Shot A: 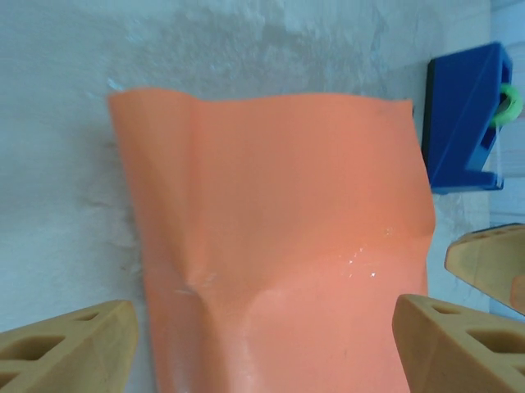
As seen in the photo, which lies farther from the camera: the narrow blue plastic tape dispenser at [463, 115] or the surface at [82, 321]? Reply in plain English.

Between the narrow blue plastic tape dispenser at [463, 115] and the surface at [82, 321], the greater distance from the camera belongs to the narrow blue plastic tape dispenser at [463, 115].

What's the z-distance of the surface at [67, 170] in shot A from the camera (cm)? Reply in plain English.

Looking through the camera, the surface at [67, 170] in shot A is about 12.9 cm away.

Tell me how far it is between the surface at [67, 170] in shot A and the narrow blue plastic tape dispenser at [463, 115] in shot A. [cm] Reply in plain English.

In the real scene, the surface at [67, 170] in shot A and the narrow blue plastic tape dispenser at [463, 115] in shot A are separated by 36.1 cm, point to point.

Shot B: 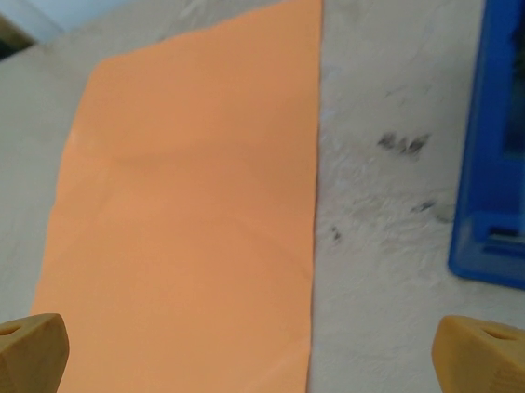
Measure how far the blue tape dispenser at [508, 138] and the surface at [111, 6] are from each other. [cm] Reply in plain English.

The distance separating the blue tape dispenser at [508, 138] and the surface at [111, 6] is roughly 55.0 cm.

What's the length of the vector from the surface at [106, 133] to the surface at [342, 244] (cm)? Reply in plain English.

Between the surface at [106, 133] and the surface at [342, 244], the distance is 28.6 cm.

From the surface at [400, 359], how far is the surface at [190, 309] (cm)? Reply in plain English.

From the surface at [400, 359] to the surface at [190, 309] it is 14.7 cm.

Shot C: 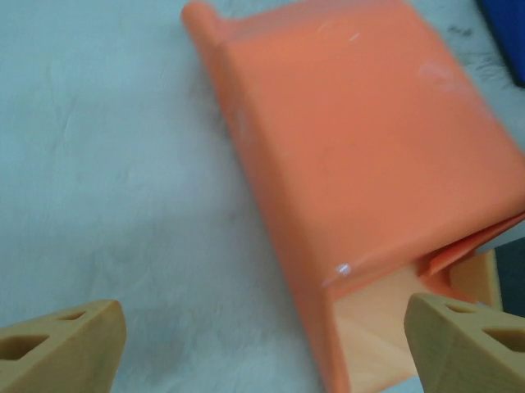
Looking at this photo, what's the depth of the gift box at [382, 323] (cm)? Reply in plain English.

From where the picture was taken, the gift box at [382, 323] is about 20.6 cm away.

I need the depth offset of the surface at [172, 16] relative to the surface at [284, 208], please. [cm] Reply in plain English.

From the camera, the surface at [172, 16] is more distant than the surface at [284, 208] by 13.0 cm.

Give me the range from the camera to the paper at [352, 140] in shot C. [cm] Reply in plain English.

Looking through the camera, the paper at [352, 140] in shot C is about 17.6 cm away.

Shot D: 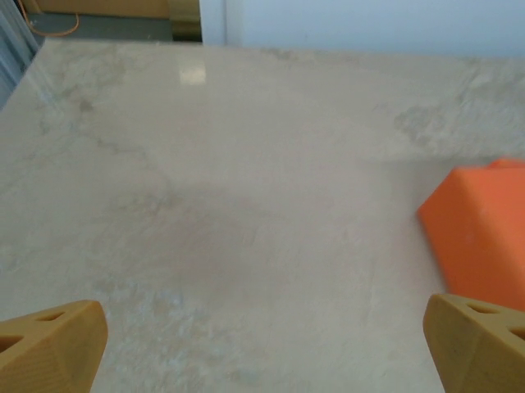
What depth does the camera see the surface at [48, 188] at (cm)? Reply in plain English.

The surface at [48, 188] appears at a camera distance of 30.1 cm.

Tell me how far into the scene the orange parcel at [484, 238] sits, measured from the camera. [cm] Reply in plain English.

Seen from the camera, the orange parcel at [484, 238] lies at a depth of 22.6 cm.

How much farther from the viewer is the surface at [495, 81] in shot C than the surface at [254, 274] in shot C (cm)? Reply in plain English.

The distance from the camera to the surface at [495, 81] in shot C exceeds that to the surface at [254, 274] in shot C by 12.6 cm.

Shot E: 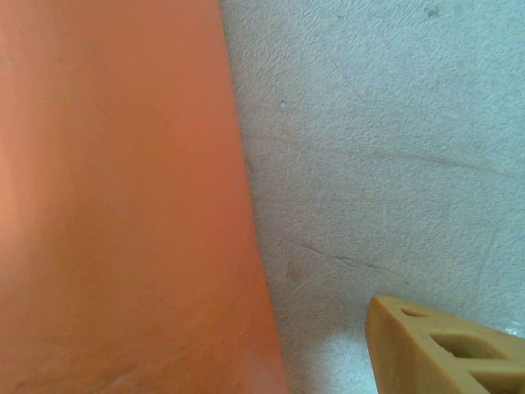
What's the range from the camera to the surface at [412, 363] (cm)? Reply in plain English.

The distance between the lens and the surface at [412, 363] is 6.7 cm.

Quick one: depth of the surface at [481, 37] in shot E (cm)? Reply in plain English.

Seen from the camera, the surface at [481, 37] in shot E lies at a depth of 7.4 cm.

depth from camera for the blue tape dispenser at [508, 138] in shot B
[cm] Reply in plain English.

Relative to the camera, the blue tape dispenser at [508, 138] in shot B sits at a depth of 16.6 cm.

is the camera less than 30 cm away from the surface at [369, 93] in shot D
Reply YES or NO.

NO

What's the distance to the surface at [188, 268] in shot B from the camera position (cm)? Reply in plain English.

As far as I can tell, the surface at [188, 268] in shot B is 28.5 cm from the camera.

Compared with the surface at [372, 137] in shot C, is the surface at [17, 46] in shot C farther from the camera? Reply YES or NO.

YES

